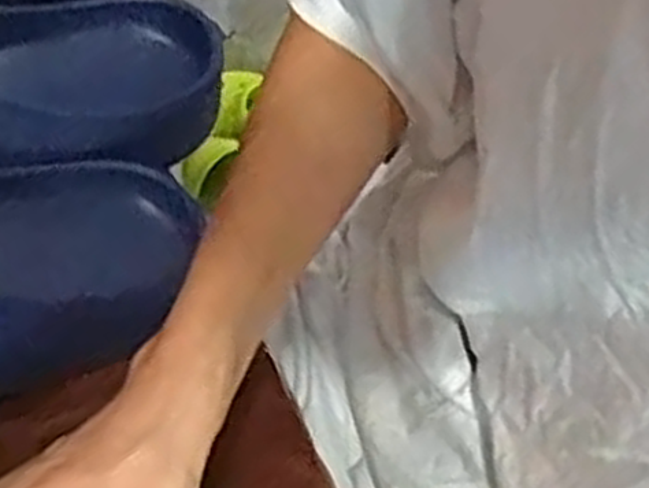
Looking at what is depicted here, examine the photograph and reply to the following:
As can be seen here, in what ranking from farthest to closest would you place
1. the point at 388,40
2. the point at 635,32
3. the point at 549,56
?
the point at 388,40 > the point at 549,56 > the point at 635,32

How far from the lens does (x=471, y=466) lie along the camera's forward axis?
46.6 cm

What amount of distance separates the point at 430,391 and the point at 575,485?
0.15 m

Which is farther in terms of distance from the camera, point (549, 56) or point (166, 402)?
point (166, 402)

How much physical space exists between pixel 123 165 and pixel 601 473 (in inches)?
11.42

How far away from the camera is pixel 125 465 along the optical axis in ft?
1.18

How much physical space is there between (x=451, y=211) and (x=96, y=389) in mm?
186

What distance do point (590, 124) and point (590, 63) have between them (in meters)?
0.01

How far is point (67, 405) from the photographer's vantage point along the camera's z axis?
48.7cm

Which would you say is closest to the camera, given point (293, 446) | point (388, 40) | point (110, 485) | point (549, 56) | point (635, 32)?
point (635, 32)

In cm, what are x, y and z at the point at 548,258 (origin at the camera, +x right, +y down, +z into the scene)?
(6.4, 0.4, 31.2)

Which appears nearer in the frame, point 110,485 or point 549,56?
point 549,56

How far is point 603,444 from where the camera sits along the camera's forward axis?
324 mm

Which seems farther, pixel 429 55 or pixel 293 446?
pixel 293 446

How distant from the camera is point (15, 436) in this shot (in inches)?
18.85

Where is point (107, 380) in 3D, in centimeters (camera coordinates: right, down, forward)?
(-10.2, 6.4, 49.4)

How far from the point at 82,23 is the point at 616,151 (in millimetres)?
373

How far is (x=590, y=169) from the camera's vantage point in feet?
0.89

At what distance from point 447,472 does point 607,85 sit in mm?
258

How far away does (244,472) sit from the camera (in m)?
0.48

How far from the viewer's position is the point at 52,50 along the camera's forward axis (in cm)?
55.1

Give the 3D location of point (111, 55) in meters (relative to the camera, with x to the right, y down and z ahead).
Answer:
(-0.111, -0.098, 0.553)

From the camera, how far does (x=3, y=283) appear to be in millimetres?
519
